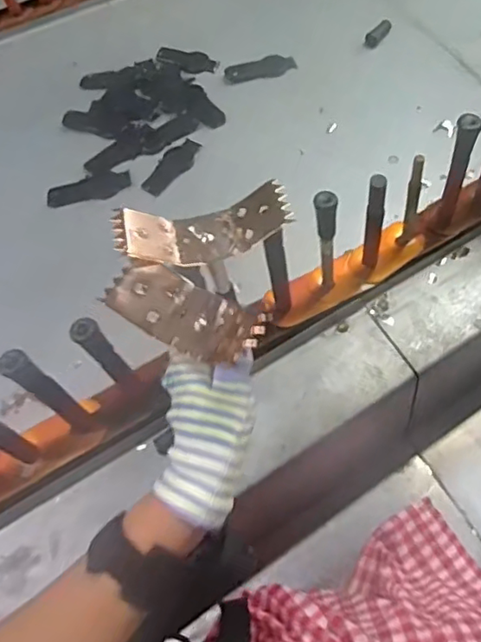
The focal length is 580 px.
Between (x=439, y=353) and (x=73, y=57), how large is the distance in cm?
63.2

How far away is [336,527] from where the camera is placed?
2.211 ft

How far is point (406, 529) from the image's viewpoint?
65.8 centimetres

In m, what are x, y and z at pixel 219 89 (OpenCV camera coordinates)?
(-0.027, -0.314, 0.751)

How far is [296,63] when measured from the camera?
759 millimetres

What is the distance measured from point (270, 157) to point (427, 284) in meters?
0.248

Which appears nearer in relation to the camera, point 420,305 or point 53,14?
point 420,305

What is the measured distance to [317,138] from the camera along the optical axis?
0.694 m

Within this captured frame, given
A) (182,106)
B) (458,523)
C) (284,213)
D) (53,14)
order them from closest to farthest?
(284,213) → (458,523) → (182,106) → (53,14)

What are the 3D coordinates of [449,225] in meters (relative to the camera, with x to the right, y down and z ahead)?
(0.225, -0.103, 0.587)

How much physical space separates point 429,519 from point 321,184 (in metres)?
0.397

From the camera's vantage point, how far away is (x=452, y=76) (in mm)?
721

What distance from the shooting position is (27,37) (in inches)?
33.06

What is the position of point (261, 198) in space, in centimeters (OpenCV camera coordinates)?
(1.7, -9.3, 42.6)

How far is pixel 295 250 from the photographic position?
2.186 feet

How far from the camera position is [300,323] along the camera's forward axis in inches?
22.57

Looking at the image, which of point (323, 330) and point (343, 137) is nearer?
point (323, 330)

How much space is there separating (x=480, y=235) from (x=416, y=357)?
16.2 cm

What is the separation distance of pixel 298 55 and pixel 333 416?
0.509 meters

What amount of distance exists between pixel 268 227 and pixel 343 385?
0.206 m

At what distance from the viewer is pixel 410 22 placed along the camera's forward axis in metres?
0.779

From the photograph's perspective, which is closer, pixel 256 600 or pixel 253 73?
pixel 256 600

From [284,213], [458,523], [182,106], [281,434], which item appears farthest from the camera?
[182,106]
